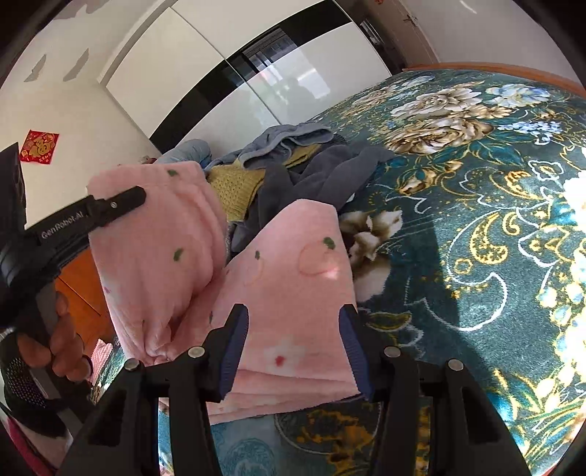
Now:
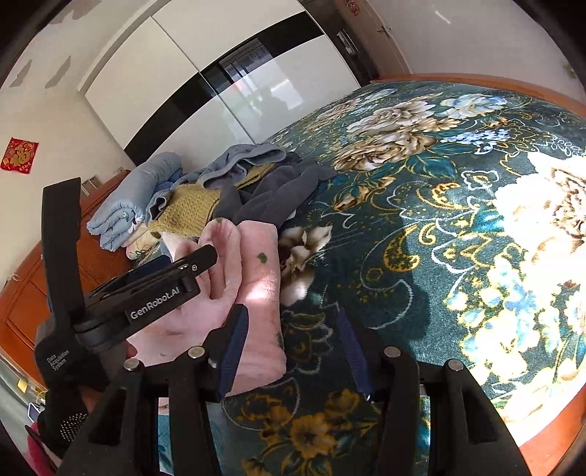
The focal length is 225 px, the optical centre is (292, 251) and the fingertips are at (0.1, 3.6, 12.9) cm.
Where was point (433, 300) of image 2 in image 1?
[526, 296]
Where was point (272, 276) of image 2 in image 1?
[342, 265]
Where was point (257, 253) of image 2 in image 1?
[322, 238]
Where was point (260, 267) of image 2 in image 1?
[328, 254]
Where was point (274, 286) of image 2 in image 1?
[346, 277]
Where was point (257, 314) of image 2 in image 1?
[328, 311]
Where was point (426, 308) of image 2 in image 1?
[521, 305]
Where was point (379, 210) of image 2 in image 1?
[454, 195]
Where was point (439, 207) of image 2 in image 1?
[516, 196]
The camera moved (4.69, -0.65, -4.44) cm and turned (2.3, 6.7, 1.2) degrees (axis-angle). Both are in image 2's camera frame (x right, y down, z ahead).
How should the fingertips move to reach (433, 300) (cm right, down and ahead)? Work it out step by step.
Match in image 1: (526, 296)
Lens distortion: too large to triangulate
Depth ~ 15.5 cm
Right of the camera ~ 11.6 cm
Down from the camera ~ 4.0 cm
From the fingertips = (right, down, depth) - fingertips = (11.6, 4.0, 15.5) - (0.1, 3.6, 12.9) = (11.5, 0.4, 2.6) cm
Would the fingertips close on that exact spot? no
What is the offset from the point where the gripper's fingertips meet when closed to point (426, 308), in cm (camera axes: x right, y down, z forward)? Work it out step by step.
Match in image 1: (521, 305)
Lens distortion: too large to triangulate
Depth ~ 15.5 cm
Right of the camera ~ 11.0 cm
Down from the camera ~ 4.6 cm
From the fingertips = (right, down, depth) - fingertips = (11.0, 4.6, 15.5) - (0.1, 3.6, 12.9) = (10.9, 1.0, 2.6) cm
Would the fingertips close on that exact spot? no
